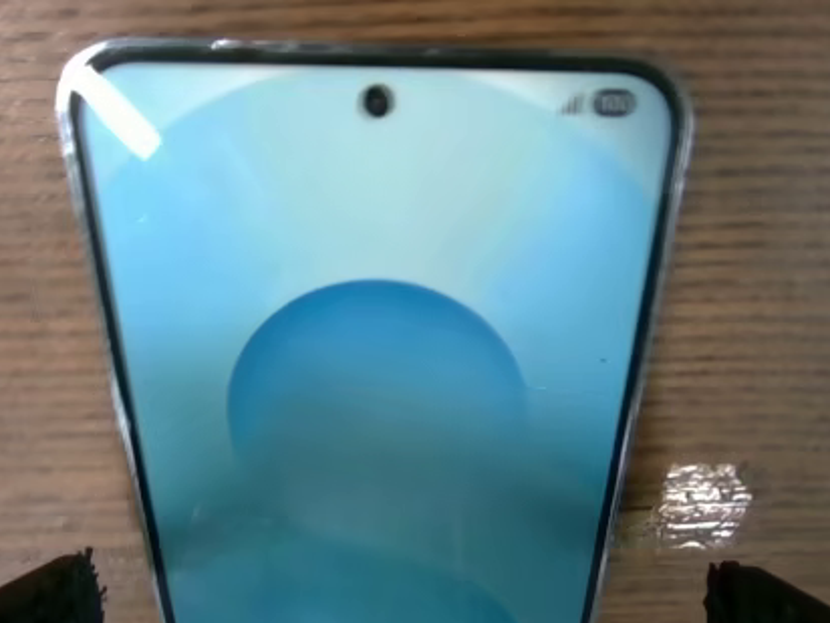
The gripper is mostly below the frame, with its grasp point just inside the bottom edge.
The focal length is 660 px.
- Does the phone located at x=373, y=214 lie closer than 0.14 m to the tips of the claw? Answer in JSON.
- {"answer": true}
